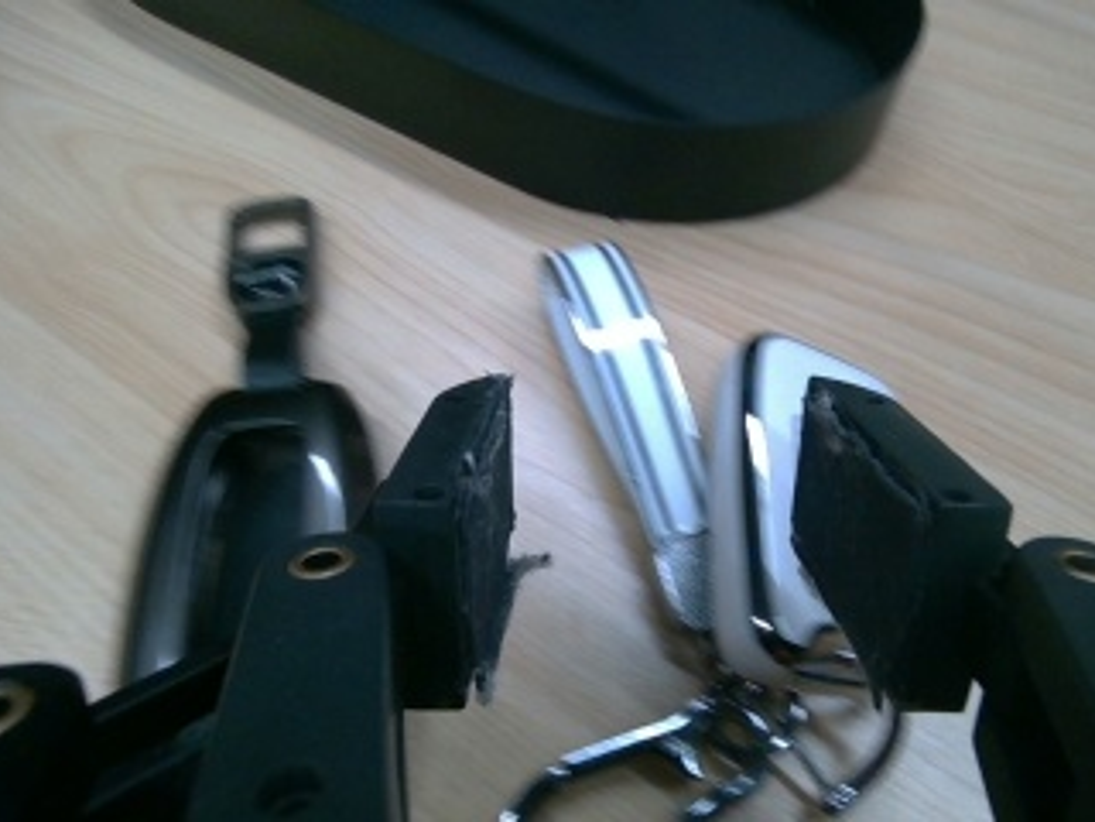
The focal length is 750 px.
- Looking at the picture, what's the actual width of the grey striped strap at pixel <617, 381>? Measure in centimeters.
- Approximately 1.8 centimeters.
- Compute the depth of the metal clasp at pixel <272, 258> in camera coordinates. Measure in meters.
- Depth: 0.171 meters.
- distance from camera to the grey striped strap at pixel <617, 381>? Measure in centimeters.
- Approximately 14.3 centimeters.
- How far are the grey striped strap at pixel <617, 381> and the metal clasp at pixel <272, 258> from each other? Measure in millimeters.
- Straight line: 89 millimeters.
